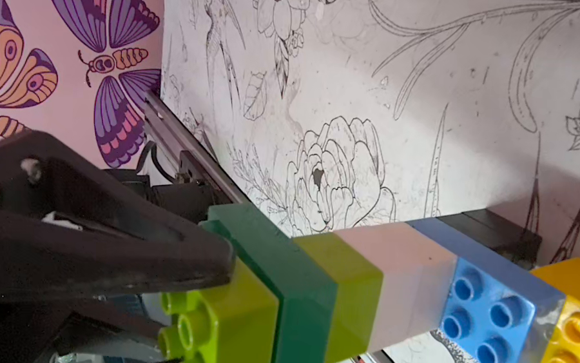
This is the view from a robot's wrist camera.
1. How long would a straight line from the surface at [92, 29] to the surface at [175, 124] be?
They're about 0.194 meters apart.
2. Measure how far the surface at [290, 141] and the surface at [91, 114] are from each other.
0.492 meters or so.
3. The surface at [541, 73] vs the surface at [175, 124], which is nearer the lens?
The surface at [541, 73] sits closer.
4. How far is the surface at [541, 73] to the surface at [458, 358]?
Roughly 0.144 meters.
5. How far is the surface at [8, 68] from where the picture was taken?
Approximately 0.656 meters.
